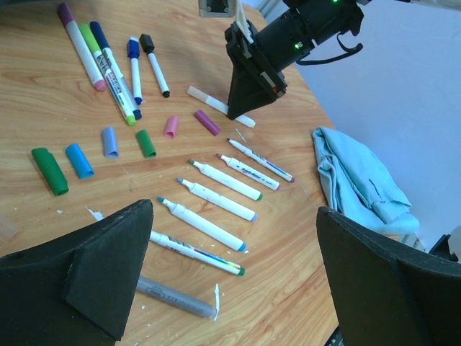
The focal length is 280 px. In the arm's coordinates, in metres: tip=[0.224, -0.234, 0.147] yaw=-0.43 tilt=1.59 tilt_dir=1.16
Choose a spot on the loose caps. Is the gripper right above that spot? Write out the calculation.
Loose caps: at (80, 161)
Going straight down, the gripper lands at: (135, 283)
Gap right in the picture ≈ -0.079 m
Gap up in the picture ≈ 0.085 m
Picture right, in the arm's axes = (cos(yaw), sin(yaw)) = (cos(-0.43), sin(-0.43)) = (0.909, -0.417)
Picture up, in the arm's axes = (-sin(yaw), cos(yaw)) = (0.417, 0.909)
Move = gap right × picture right + gap up × picture up = -0.079 × (0.909, -0.417) + 0.085 × (0.417, 0.909) = (-0.036, 0.110) m
Goal = tip + move = (0.224, -0.234) + (-0.036, 0.110) = (0.188, -0.124) m
Distance to move = √((-0.036)² + 0.110²) = 0.116 m
Lined up (within 0.02 m)? 0.116 ≥ 0.02, so no
